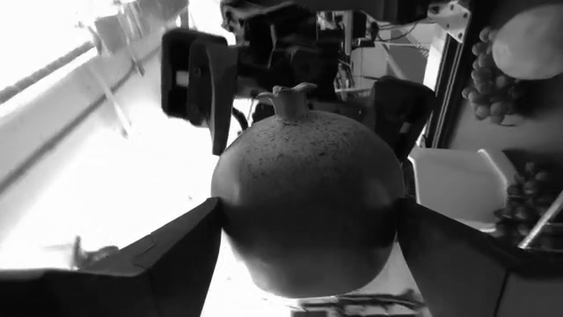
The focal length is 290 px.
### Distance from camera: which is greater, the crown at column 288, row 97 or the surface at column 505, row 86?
It's the surface at column 505, row 86.

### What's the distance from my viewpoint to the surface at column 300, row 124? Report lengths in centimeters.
It's roughly 9.9 cm from the lens.

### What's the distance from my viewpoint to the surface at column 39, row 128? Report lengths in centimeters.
It's about 121.8 cm away.

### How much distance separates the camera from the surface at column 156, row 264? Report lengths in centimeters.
Close to 6.0 cm.

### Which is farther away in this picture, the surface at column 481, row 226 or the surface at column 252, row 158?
The surface at column 481, row 226 is more distant.

